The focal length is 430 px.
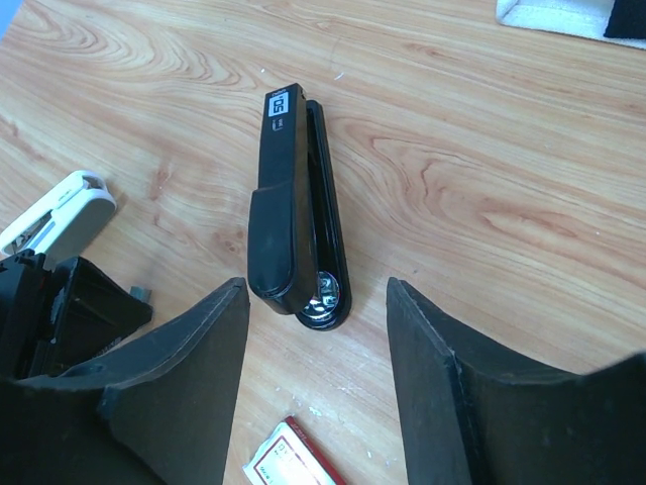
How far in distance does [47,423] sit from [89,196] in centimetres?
32.2

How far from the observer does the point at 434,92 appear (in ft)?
0.889

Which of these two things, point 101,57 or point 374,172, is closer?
point 374,172

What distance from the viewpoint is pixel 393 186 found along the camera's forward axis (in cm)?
26.7

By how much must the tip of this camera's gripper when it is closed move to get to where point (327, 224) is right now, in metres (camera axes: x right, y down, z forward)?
(0.011, -0.028, 0.116)

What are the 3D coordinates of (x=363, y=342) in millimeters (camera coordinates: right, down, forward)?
(24, 57, 252)

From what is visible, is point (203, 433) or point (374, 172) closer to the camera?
point (203, 433)

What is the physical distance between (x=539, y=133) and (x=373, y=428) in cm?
18.8

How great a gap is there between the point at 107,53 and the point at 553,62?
0.377 meters

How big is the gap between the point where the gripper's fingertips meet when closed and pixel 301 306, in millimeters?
67

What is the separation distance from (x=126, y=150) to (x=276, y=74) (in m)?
0.145

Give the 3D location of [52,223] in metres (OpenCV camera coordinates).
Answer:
(-0.214, -0.015, 0.338)

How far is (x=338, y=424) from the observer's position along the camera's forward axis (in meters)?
0.246

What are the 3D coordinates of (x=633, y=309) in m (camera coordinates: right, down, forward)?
(0.149, 0.032, 0.208)

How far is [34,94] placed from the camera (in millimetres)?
429

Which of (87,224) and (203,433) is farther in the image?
(87,224)

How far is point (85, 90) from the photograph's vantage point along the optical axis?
0.400 metres

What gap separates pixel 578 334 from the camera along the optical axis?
214mm

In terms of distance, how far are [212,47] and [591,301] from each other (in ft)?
1.060

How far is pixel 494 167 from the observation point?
247 mm

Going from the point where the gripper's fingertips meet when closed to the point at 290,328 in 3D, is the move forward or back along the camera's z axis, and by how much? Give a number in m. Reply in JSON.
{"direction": "forward", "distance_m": 0.121}

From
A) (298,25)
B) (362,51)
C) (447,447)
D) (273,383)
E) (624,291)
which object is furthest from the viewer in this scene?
(298,25)

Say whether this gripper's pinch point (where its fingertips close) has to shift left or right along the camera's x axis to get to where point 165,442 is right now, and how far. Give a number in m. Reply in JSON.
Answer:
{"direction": "left", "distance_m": 0.019}

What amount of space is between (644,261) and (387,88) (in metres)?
0.175

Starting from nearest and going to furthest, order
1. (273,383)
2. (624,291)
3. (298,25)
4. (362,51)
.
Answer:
1. (624,291)
2. (273,383)
3. (362,51)
4. (298,25)

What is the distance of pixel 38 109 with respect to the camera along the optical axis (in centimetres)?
42.1

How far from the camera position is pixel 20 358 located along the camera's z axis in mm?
211
